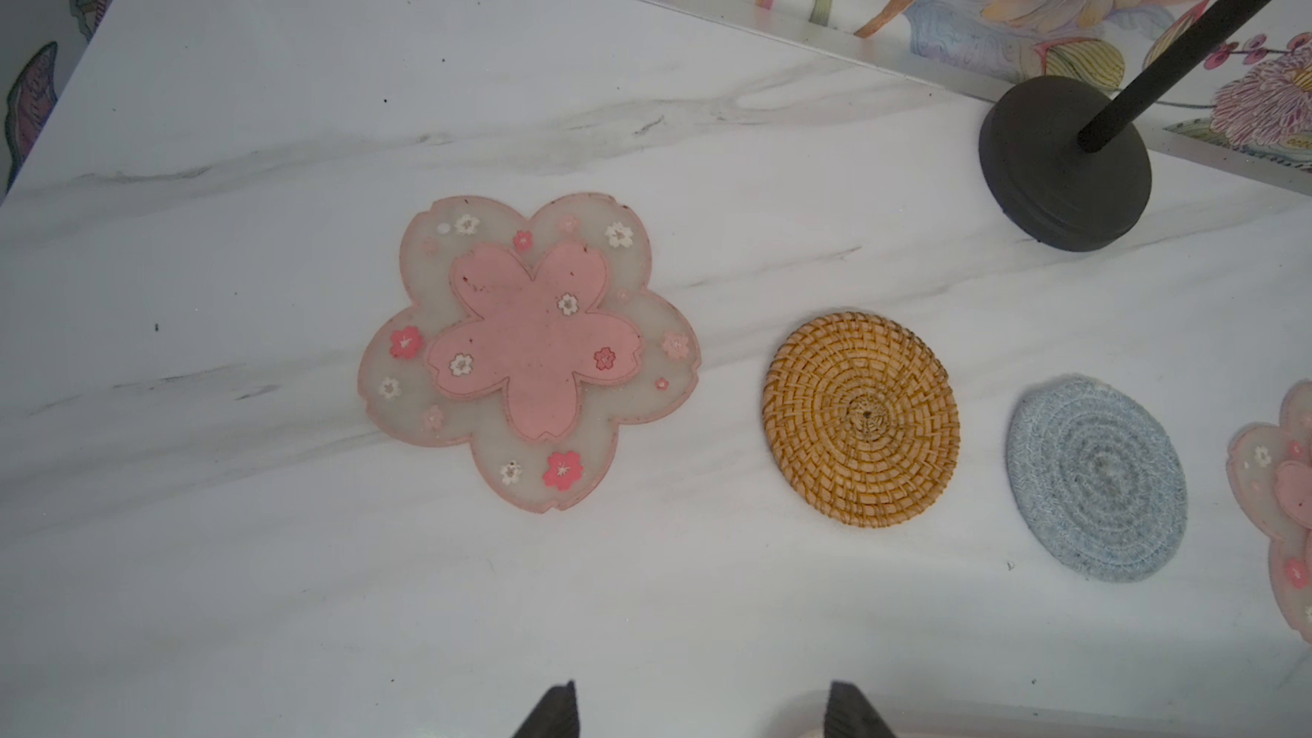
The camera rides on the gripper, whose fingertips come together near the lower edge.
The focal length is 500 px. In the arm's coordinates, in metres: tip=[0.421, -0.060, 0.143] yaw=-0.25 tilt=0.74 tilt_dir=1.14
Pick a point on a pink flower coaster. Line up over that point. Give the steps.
Pink flower coaster: pixel (536, 350)
Where the gripper would land: (650, 637)
Offset right in the image: about -0.057 m
Offset up in the image: about 0.124 m
Image right, in the arm's axes = (cos(yaw), sin(yaw)) = (cos(-0.25), sin(-0.25)) = (0.969, -0.247)
Image up, in the arm's axes = (-sin(yaw), cos(yaw)) = (0.247, 0.969)
Move = offset right * image right + offset up * image up = -0.057 * (0.969, -0.247) + 0.124 * (0.247, 0.969) = (-0.025, 0.134) m
Goal = tip + move = (0.421, -0.060) + (-0.025, 0.134) = (0.396, 0.074) m
Distance to move = sqrt((-0.025)^2 + 0.134^2) = 0.136 m
Lined up before moving (within 0.02 m)? 0.136 >= 0.02, so no
